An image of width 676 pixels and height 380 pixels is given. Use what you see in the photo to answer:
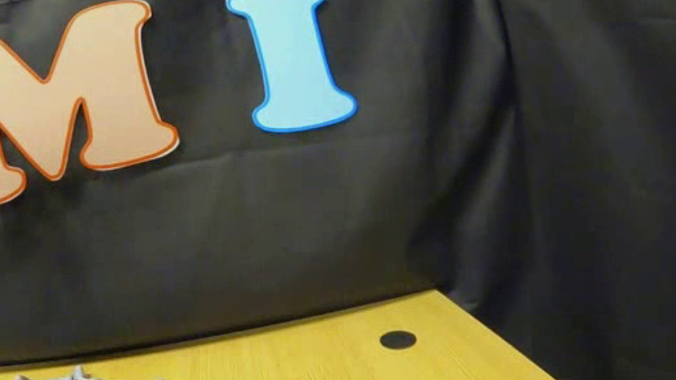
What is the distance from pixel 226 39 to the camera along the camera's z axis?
2.104ft

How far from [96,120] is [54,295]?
1.075ft

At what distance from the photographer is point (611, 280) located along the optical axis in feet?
2.55

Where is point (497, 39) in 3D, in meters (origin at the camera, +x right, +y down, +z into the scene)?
(0.385, -0.416, 0.892)

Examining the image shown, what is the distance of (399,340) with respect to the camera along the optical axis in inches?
23.63

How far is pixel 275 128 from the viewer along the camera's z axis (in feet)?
2.26

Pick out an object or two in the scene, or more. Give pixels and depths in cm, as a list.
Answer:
- black cloth wall (600, 184): 81.2 cm

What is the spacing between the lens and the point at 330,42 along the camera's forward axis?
72.8 centimetres

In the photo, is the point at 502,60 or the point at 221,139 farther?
the point at 502,60

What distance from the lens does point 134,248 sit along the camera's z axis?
595 millimetres

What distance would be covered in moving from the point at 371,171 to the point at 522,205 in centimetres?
42.5

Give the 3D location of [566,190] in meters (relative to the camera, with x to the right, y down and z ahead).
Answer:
(0.541, -0.028, 0.892)

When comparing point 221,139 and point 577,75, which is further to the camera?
point 577,75

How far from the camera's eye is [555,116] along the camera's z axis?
0.90 meters

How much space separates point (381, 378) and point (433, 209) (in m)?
0.40

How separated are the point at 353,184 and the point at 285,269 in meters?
0.20

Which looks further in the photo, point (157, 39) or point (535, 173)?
point (535, 173)

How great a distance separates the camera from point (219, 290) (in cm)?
64.2
